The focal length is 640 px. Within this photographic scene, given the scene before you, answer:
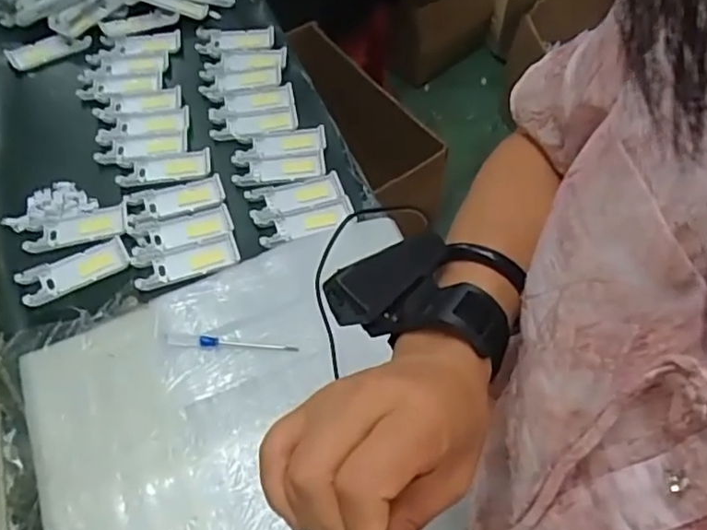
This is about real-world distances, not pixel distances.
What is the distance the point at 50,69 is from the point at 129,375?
0.477 m

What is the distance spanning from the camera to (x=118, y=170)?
0.723 m

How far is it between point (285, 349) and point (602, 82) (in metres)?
0.386

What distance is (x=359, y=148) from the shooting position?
1246 mm

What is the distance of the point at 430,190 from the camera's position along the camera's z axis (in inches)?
39.60

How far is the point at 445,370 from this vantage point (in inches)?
11.79

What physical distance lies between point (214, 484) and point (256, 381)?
0.094 meters

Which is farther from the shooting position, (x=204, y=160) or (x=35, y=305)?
(x=204, y=160)

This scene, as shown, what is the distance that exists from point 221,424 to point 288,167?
12.13 inches

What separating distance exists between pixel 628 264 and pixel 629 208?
0.89 inches

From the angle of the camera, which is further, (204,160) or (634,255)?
(204,160)

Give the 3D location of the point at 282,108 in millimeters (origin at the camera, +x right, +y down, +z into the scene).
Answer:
(-87, -192, 776)

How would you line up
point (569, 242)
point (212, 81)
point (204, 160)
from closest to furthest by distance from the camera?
point (569, 242) → point (204, 160) → point (212, 81)

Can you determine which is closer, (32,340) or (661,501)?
(661,501)

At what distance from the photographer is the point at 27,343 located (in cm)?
59.1

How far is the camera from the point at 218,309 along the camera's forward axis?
61.0 cm

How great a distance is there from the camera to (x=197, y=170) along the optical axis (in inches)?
28.52

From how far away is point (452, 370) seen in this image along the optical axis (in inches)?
11.87

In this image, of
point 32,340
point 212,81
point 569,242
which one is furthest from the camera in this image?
point 212,81

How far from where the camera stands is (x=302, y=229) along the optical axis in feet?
2.215

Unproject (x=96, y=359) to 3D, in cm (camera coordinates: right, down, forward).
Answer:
(-23.5, 8.7, 58.4)

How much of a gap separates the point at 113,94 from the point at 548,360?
68.3 centimetres

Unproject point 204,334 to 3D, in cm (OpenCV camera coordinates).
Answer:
(-13.9, 6.4, 59.3)
